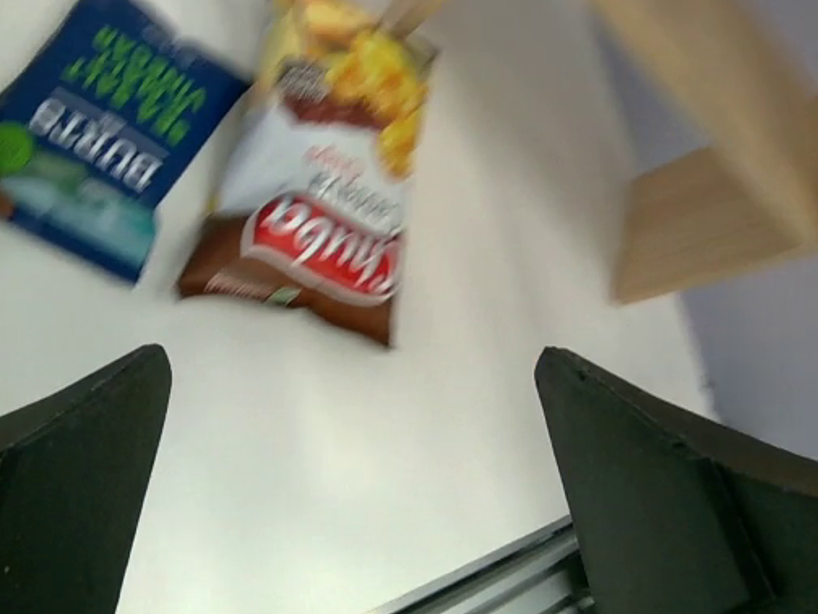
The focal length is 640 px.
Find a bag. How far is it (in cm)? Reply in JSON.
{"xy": [304, 229], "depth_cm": 43.0}
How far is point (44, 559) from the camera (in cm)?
9.0
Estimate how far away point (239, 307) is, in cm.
45.4
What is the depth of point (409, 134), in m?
0.479
